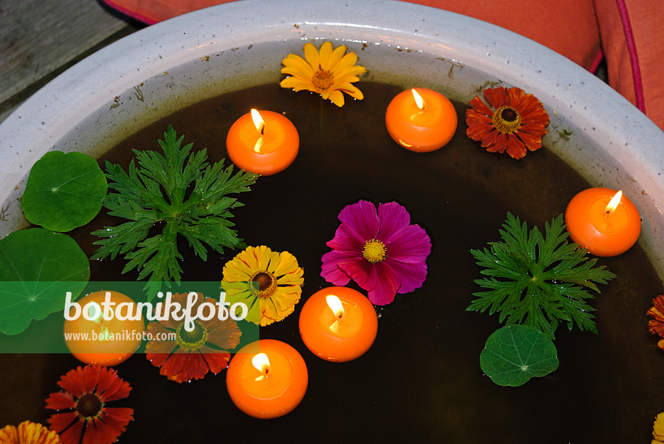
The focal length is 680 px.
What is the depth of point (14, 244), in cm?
40.3
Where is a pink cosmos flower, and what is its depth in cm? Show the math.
Position in the image: (378, 251)
Endpoints: (329, 242), (425, 262)
Apparent size = sqrt((425 - 329)^2 + (262 - 242)^2) = 98 px
Actual size ≈ 6.0 cm
Depth = focal length * actual size / apparent size = 680 * 6.0 / 98 = 41.6 cm
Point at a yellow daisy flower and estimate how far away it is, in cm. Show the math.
Position in the image: (324, 72)
Endpoints: (283, 65), (359, 79)
Apparent size = sqrt((359 - 283)^2 + (79 - 65)^2) = 77 px
Actual size ≈ 5.1 cm
Depth = focal length * actual size / apparent size = 680 * 5.1 / 77 = 45.0 cm
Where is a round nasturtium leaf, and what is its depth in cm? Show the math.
Position in the image: (63, 191)
Endpoints: (25, 218), (99, 167)
Apparent size = sqrt((99 - 25)^2 + (218 - 167)^2) = 90 px
Actual size ≈ 5.4 cm
Depth = focal length * actual size / apparent size = 680 * 5.4 / 90 = 40.8 cm
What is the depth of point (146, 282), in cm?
40.6
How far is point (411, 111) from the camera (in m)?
0.430
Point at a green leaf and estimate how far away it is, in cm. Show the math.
Position in the image: (171, 207)
Endpoints: (91, 257), (223, 164)
Apparent size = sqrt((223 - 91)^2 + (257 - 164)^2) = 161 px
Actual size ≈ 9.8 cm
Depth = focal length * actual size / apparent size = 680 * 9.8 / 161 = 41.4 cm
